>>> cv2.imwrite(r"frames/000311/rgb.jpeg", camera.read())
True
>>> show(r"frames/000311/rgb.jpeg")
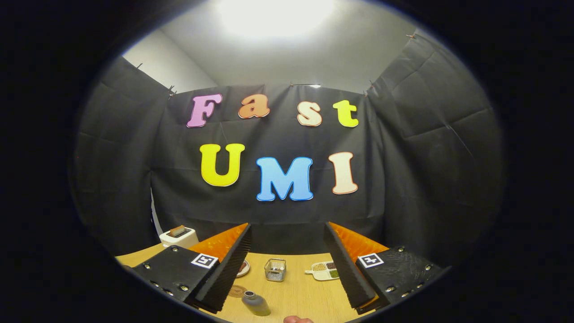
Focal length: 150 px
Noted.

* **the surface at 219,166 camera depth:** 83.6 cm
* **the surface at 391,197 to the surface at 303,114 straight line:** 82.9 cm
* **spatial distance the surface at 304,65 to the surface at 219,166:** 197.6 cm
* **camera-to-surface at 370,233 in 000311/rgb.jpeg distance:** 70.0 cm
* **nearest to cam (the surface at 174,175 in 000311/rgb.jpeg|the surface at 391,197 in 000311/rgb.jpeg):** The surface at 391,197 in 000311/rgb.jpeg
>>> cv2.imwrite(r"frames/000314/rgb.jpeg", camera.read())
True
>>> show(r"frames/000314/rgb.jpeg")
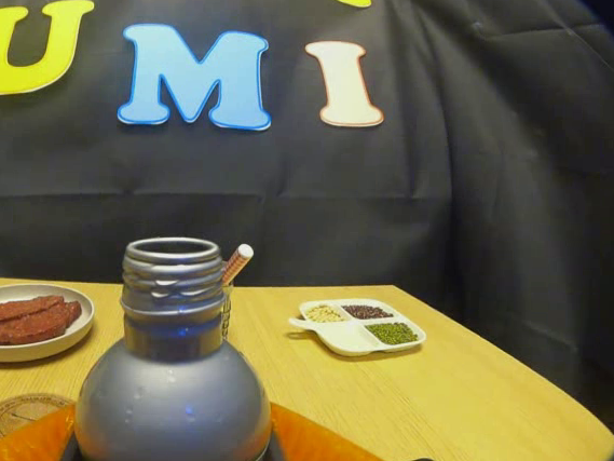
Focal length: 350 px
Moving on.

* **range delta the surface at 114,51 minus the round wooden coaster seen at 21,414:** 41.6 cm
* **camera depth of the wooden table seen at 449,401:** 30.0 cm
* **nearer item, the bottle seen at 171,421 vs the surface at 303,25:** The bottle seen at 171,421
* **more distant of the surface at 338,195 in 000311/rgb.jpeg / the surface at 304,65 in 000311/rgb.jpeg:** The surface at 304,65 in 000311/rgb.jpeg
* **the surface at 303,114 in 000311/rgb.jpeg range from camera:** 94.8 cm
